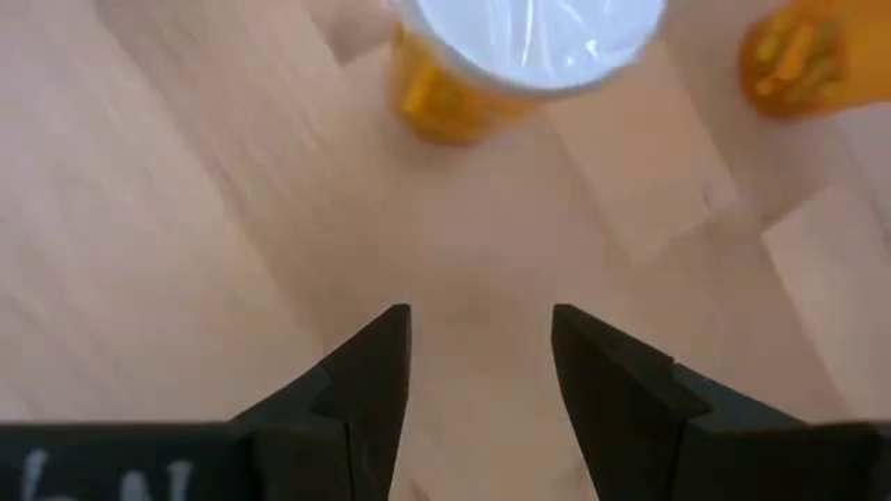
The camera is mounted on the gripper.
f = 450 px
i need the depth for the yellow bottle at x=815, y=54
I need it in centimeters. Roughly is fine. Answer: 14
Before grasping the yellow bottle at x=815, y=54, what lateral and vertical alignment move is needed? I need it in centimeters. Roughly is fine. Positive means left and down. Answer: (-10, -6)
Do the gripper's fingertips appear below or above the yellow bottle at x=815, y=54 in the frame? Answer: below
